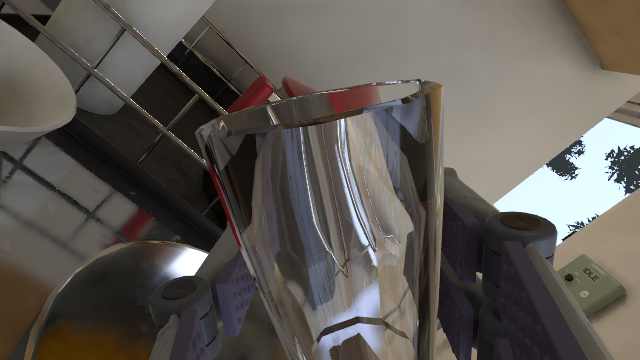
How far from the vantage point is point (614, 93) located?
2.276ft

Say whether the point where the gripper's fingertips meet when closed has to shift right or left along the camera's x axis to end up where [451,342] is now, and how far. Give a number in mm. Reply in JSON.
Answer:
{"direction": "right", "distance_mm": 31}

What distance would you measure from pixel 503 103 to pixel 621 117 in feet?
6.65

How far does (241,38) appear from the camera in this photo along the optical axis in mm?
627

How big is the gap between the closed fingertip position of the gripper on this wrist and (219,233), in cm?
27.0

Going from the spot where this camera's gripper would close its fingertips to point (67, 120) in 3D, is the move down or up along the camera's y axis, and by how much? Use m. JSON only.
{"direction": "up", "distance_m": 0.064}

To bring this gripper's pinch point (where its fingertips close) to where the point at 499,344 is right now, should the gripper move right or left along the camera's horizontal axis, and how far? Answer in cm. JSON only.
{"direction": "right", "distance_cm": 3.5}

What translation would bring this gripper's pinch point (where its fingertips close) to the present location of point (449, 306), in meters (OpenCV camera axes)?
(0.030, 0.013, -0.022)

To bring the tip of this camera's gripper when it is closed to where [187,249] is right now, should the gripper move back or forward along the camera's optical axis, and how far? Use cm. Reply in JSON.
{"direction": "forward", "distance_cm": 7.9}

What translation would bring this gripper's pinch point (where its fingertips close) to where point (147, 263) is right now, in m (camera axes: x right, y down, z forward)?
(-0.100, 0.021, 0.069)

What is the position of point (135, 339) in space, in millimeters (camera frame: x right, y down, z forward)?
(-108, 93, 216)

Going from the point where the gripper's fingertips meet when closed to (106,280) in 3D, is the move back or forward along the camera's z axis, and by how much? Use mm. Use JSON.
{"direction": "forward", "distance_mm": 54}

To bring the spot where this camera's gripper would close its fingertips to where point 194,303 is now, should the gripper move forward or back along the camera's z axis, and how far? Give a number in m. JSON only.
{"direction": "back", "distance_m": 0.038}

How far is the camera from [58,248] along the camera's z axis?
24.5 centimetres

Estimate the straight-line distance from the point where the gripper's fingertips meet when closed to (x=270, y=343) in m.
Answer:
0.13

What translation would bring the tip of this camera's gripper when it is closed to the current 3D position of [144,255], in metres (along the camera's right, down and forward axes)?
(-0.098, 0.015, 0.062)

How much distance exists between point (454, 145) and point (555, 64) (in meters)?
0.22

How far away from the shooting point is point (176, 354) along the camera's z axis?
0.243 ft

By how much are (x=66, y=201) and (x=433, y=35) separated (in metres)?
0.59

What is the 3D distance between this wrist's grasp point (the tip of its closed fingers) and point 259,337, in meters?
0.13
